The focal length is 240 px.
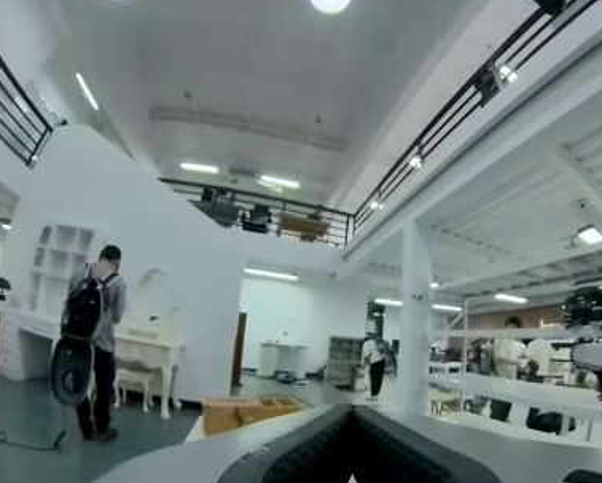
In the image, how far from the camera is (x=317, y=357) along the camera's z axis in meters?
5.13

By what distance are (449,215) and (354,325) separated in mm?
3830

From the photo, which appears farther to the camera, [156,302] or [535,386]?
[156,302]

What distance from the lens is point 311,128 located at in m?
6.21

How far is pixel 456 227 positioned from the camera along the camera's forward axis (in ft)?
9.75

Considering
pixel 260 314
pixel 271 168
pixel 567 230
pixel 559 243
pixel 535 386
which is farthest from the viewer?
pixel 271 168

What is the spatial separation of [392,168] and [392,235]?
4.760 feet

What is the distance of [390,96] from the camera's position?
14.131 ft

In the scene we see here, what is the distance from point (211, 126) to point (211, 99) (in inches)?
36.39

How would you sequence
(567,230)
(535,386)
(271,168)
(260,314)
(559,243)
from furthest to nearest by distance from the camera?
(271,168)
(260,314)
(559,243)
(567,230)
(535,386)

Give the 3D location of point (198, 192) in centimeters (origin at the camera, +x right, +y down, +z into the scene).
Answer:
(-238.1, -117.7, 561.3)

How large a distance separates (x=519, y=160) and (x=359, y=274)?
4.13 m

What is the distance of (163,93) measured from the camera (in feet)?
17.88

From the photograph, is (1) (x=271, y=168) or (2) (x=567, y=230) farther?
(1) (x=271, y=168)

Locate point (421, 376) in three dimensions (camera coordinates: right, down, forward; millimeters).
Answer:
(1137, 1291, 1880)

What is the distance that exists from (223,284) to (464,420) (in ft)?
10.06

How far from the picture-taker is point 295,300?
5578 mm

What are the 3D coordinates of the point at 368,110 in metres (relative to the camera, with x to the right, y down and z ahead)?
(1.479, -3.134, 5.354)

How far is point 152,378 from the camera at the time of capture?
2.17 m

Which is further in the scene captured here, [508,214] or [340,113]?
[340,113]

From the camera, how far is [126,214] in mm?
3017

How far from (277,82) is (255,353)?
19.468 ft

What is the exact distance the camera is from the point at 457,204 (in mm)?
2165
